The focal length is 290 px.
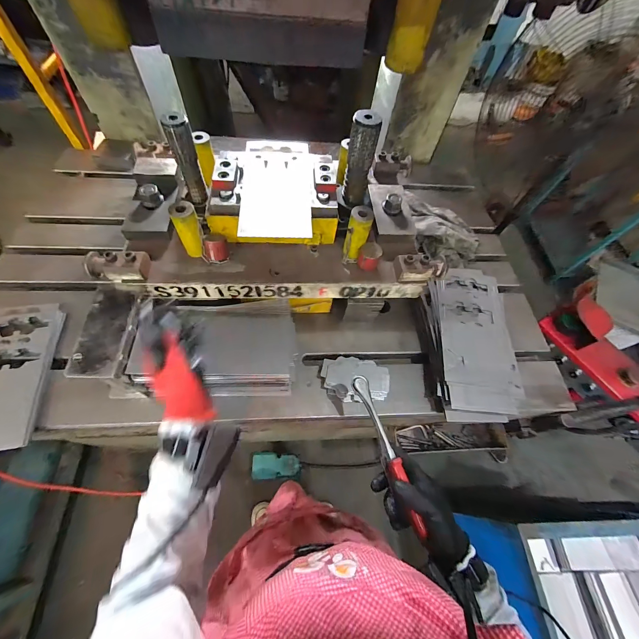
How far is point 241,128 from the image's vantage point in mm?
2133

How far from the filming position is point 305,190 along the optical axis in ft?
1.720

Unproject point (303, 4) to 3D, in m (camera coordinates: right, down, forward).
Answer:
(-0.016, -0.319, 0.291)

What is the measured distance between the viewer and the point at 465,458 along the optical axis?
4.973 feet

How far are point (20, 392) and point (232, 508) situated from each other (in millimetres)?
905

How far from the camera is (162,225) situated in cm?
53.0

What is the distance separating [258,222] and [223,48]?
21.2 centimetres

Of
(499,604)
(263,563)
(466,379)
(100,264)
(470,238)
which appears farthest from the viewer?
(470,238)

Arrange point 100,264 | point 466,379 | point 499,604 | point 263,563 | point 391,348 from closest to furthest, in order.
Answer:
point 499,604, point 263,563, point 100,264, point 466,379, point 391,348

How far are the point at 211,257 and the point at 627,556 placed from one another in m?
1.610

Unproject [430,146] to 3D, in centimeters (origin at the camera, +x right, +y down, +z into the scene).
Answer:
(35.6, -55.5, 92.1)

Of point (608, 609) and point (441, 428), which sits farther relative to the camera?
point (608, 609)

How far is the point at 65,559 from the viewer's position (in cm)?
124.4

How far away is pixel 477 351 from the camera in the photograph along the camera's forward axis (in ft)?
1.885

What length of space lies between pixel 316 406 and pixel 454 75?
0.915 meters

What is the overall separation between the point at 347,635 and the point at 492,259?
77.6 centimetres

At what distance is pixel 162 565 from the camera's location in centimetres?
29.5

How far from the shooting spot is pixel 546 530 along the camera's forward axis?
1.019 metres

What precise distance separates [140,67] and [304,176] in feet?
1.987

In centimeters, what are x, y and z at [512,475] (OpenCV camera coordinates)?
(109.0, 88.4, 162.5)

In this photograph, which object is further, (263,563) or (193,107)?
(193,107)

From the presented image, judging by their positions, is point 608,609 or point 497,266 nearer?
point 497,266

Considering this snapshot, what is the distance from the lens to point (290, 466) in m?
1.212
